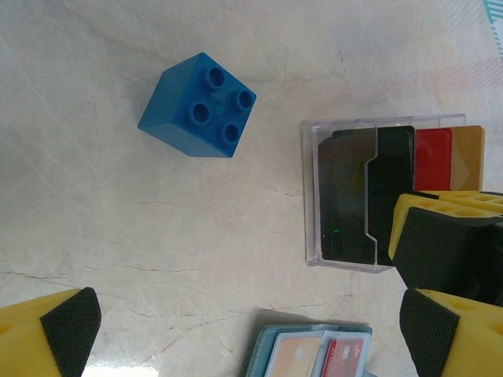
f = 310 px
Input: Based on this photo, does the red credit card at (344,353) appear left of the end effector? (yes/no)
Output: No.
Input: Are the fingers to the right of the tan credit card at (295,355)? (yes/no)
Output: No.
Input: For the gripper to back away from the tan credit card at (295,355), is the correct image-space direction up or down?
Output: Up.
